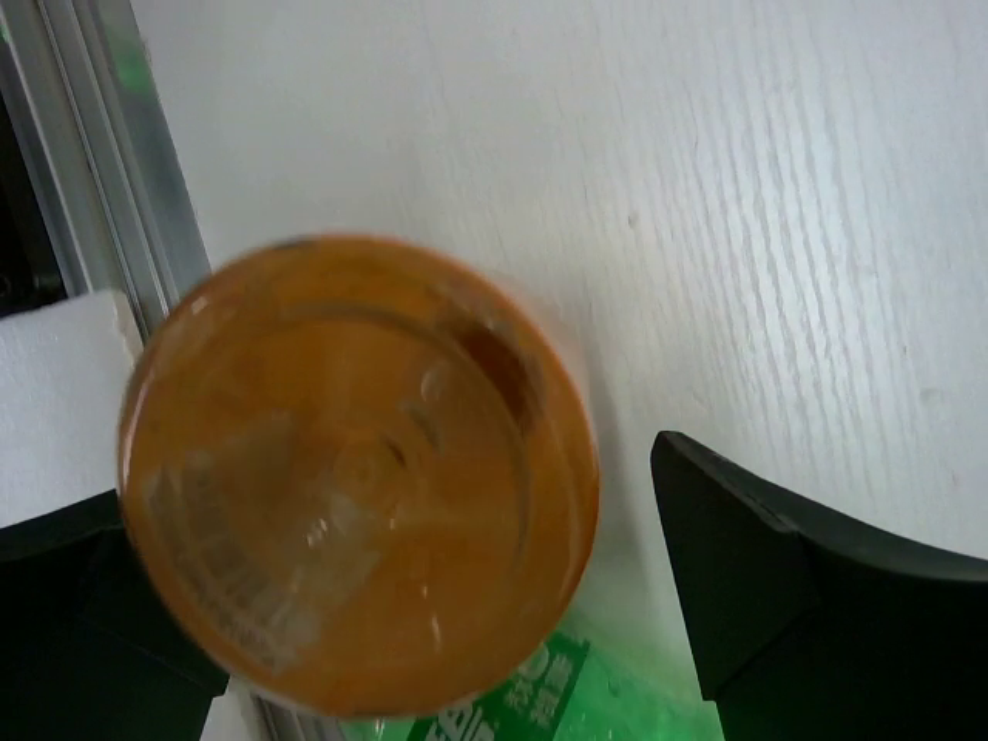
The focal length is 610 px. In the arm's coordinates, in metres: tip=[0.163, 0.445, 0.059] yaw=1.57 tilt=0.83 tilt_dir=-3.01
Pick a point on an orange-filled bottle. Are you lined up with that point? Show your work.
Orange-filled bottle: pixel (363, 471)
Where the gripper would land if lowered straight down: (468, 446)
Error right in the image ~ -0.001 m
Error up in the image ~ 0.009 m (measured in the arm's xy plane; from this camera angle, the point appears below the landing spot)
Image right, in the arm's axes = (cos(yaw), sin(yaw)) = (cos(1.57), sin(1.57)) = (0.001, 1.000)
Image up, in the arm's axes = (-sin(yaw), cos(yaw)) = (-1.000, 0.001)
Move = error right * image right + error up * image up = -0.001 * (0.001, 1.000) + 0.009 * (-1.000, 0.001) = (-0.009, -0.001) m
Goal = tip + move = (0.163, 0.445) + (-0.009, -0.001) = (0.154, 0.444) m
Distance to move = sqrt((-0.009)**2 + (-0.001)**2) = 0.009 m
Lined up (within 0.02 m)? 0.009 < 0.02, so yes
